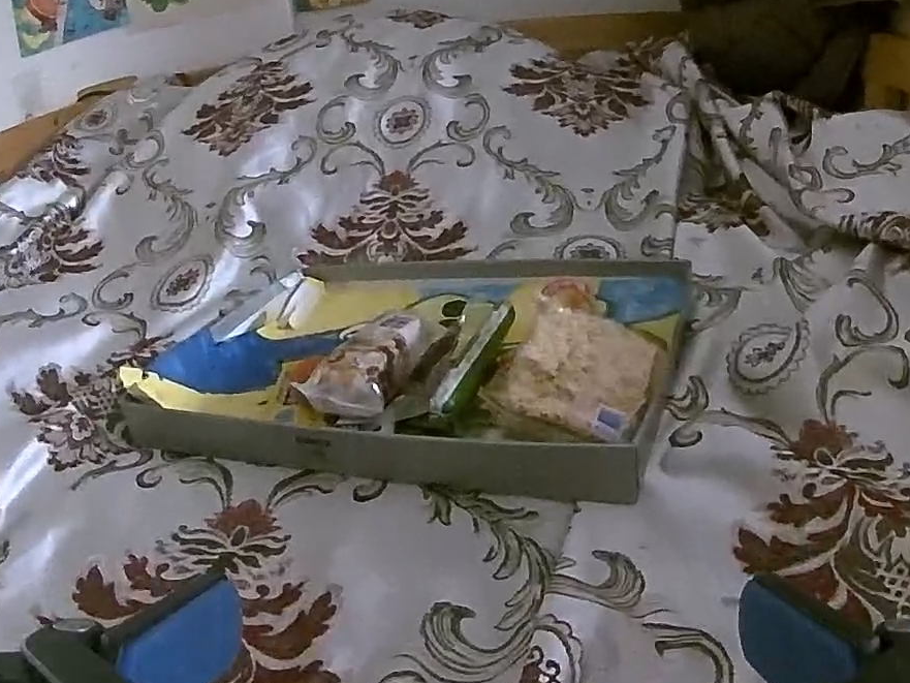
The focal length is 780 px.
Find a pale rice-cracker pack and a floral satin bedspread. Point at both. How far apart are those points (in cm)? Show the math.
Pale rice-cracker pack: at (578, 363), depth ~ 42.4 cm
Floral satin bedspread: at (895, 343), depth ~ 42.4 cm
Offset in the image plane ~ 19.7 cm
Depth offset = 42.4 - 42.4 = 0.0 cm
Total distance = sqrt(offset in the image plane**2 + depth offset**2) = sqrt(19.7**2 + 0.0**2) = 19.7 cm
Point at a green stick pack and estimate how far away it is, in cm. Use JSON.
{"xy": [475, 354], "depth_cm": 45.1}
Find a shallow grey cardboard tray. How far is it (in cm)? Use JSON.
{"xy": [377, 453], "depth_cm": 42.5}
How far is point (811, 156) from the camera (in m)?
0.637
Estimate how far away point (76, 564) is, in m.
0.378
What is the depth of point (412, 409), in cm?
43.9
